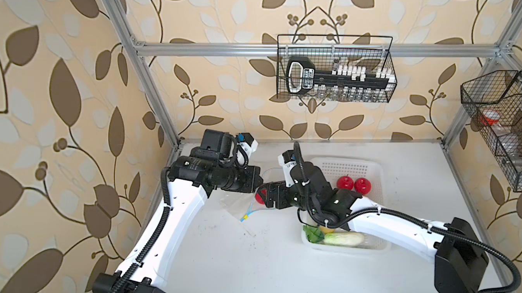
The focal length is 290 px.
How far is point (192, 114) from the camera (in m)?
1.16
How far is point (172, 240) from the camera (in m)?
0.45
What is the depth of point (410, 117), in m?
1.17
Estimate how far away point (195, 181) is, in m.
0.51
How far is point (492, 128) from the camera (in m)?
0.84
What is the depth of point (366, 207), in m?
0.58
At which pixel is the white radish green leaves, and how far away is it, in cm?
(313, 235), 87.6 cm
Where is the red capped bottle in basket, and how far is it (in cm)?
(491, 117), 81.6 cm
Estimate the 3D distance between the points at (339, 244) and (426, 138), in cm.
69.0
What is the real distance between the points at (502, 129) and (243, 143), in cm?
74.1
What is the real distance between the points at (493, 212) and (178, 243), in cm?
101.1
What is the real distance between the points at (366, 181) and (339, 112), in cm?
30.1
